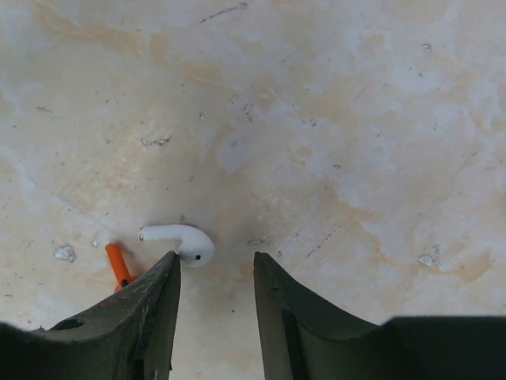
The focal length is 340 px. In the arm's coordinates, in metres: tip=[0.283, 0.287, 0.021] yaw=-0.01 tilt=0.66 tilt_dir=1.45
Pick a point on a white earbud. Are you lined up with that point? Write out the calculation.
White earbud: at (180, 242)
Going straight down, the gripper lands at: (218, 252)
Error right in the picture ≈ -0.017 m
Error up in the picture ≈ 0.006 m
Picture right, in the arm's axes = (cos(yaw), sin(yaw)) = (cos(-0.01), sin(-0.01)) = (1.000, -0.010)
Picture up, in the arm's axes = (-sin(yaw), cos(yaw)) = (0.010, 1.000)
Move = error right * picture right + error up * picture up = -0.017 * (1.000, -0.010) + 0.006 * (0.010, 1.000) = (-0.017, 0.006) m
Target = tip + move = (0.283, 0.287) + (-0.017, 0.006) = (0.266, 0.293) m
Length of the move = sqrt((-0.017)^2 + 0.006^2) = 0.018 m
Lined up (within 0.02 m)? 0.018 < 0.02, so yes
